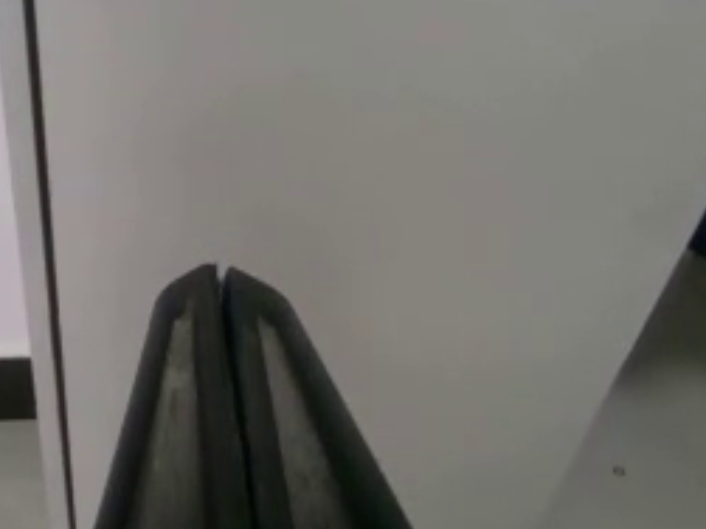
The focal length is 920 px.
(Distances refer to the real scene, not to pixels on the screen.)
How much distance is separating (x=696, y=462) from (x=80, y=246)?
0.510 meters

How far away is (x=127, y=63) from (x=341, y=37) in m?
0.065

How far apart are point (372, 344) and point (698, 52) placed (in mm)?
151

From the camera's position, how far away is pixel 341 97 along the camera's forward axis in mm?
306

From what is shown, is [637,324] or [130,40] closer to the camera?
[130,40]

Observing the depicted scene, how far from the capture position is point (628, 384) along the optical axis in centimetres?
72.4

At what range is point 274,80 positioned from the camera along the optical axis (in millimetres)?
295

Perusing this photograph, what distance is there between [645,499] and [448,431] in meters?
0.274

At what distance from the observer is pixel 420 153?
329 mm

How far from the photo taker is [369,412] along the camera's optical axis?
41.3cm

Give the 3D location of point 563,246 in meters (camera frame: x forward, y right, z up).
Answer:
(0.373, 0.076, 0.006)

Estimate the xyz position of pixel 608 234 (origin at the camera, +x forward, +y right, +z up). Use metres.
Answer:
(0.375, 0.092, 0.010)

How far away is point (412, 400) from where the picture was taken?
1.361 feet

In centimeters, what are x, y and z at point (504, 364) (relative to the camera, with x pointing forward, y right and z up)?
(41.1, 6.1, -4.3)

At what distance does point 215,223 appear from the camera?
326 mm

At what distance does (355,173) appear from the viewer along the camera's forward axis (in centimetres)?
32.7

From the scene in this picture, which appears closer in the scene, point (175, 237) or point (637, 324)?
point (175, 237)

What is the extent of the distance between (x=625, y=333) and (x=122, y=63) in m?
0.242

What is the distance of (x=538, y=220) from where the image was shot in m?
0.361

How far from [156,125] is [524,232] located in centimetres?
14.6

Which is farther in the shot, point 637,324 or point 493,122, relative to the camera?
point 637,324
